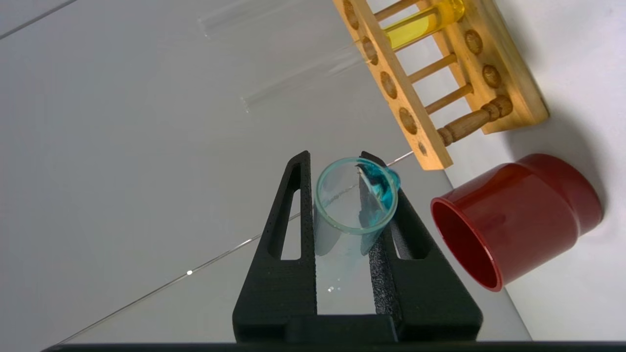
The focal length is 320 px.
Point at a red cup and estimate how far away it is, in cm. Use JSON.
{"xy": [514, 218], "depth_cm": 21.4}
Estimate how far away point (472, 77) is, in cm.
25.6
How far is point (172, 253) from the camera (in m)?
0.427
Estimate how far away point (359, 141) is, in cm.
43.6
